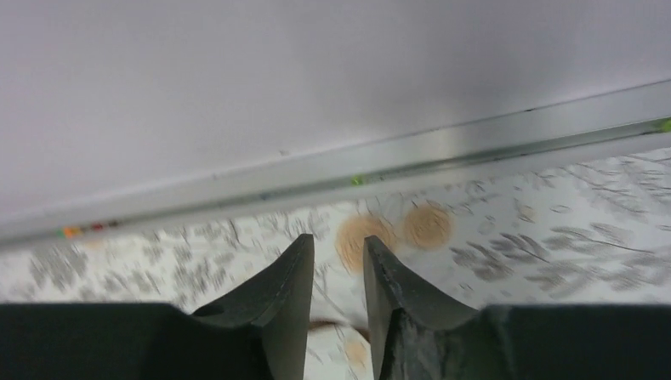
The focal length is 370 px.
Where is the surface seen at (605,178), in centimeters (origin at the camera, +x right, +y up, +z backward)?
(14.7, 0.6, -19.6)

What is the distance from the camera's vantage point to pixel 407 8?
0.684ft

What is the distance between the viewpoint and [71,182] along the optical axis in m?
0.334

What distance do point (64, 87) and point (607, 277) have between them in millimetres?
368

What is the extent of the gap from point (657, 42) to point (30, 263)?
1.712 feet

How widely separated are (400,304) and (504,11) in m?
0.194

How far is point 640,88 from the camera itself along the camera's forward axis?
0.202 metres

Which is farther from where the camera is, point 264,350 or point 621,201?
point 621,201

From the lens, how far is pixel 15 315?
33mm

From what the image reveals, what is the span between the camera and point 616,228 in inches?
7.43

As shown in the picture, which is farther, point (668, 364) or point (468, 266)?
point (468, 266)

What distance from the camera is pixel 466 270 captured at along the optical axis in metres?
0.211

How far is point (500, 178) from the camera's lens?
21.6 centimetres

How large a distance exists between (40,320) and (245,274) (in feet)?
0.791

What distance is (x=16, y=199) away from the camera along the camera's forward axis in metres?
0.361

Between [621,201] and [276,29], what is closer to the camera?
[621,201]

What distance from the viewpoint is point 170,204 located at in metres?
0.301

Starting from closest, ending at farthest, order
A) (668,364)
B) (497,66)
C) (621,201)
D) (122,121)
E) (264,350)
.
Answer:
(668,364)
(264,350)
(621,201)
(497,66)
(122,121)

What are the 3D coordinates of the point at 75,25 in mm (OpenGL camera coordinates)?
(-167, 105, -238)

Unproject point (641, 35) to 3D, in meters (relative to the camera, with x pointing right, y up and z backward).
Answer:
(0.164, 0.083, -0.195)

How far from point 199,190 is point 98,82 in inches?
4.02

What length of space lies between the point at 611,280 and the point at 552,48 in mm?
130

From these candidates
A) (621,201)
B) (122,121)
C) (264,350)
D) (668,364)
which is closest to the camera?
(668,364)
